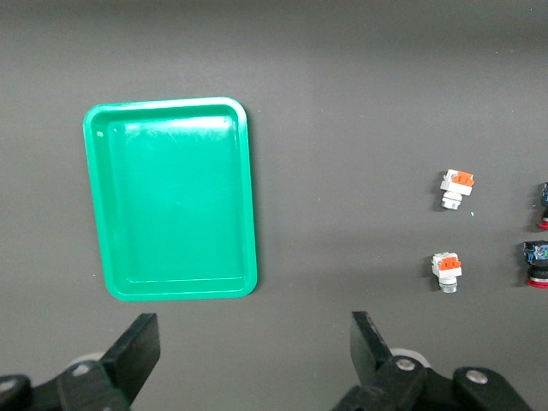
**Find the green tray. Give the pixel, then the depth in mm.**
column 172, row 197, 570 mm

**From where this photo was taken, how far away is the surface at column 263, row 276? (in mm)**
591 mm

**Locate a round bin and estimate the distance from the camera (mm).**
not visible

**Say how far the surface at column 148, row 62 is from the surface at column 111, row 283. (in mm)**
376 mm

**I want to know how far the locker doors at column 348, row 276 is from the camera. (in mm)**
no locker doors in this image

